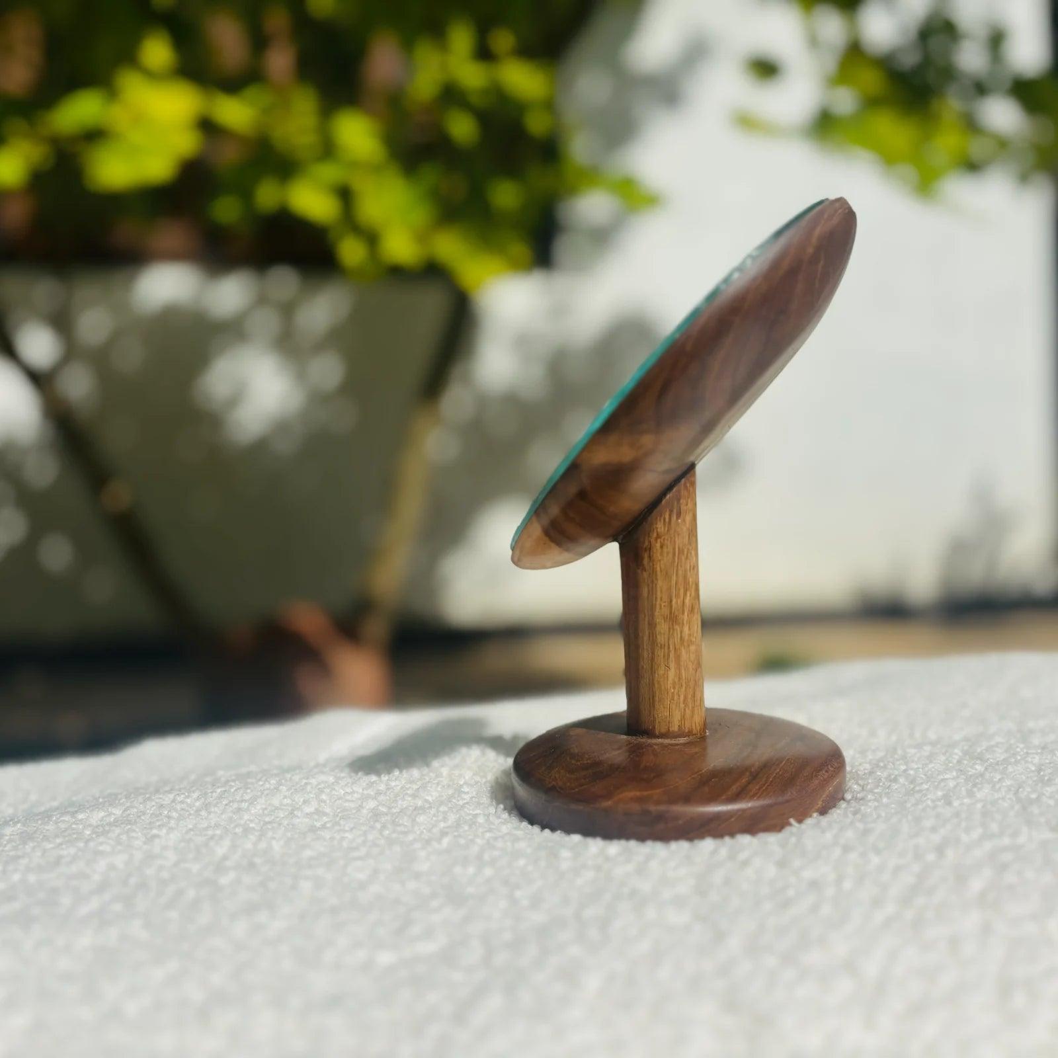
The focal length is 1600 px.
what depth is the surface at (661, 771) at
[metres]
About 0.382 metres from the camera.

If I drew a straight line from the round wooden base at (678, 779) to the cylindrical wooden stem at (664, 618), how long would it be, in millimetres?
approx 44 millimetres

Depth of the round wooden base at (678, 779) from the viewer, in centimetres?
Approximately 37.6 centimetres.

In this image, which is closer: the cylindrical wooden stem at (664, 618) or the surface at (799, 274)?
It looks like the surface at (799, 274) is nearer.

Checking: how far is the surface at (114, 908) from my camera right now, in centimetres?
34.6 centimetres, roughly.

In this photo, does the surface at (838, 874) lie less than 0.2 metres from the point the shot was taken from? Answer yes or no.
No.

